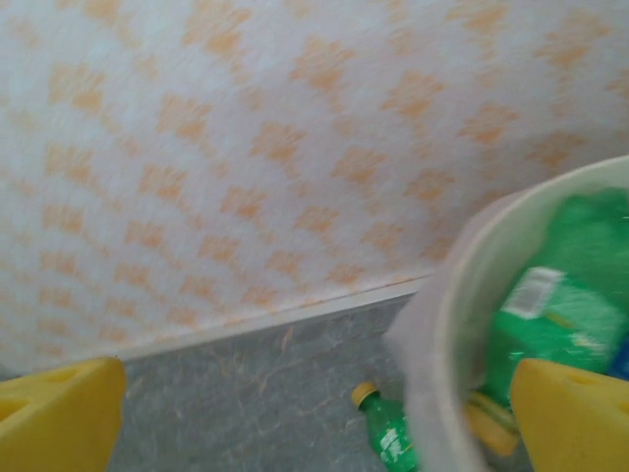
Best lateral move for the gripper to clear the bin located at (435, 338): left.
The vertical direction in the image that takes the gripper away from the green bottle located at (389, 442) is up.
the depth move for the green bottle located at (389, 442) to reach the bin located at (435, 338), relative to the camera, is closer
The green bottle located at (389, 442) is the target; the vertical direction the bin located at (435, 338) needs to travel in the image is down.
The gripper backs away from the green bottle located at (389, 442) by moving to the left.
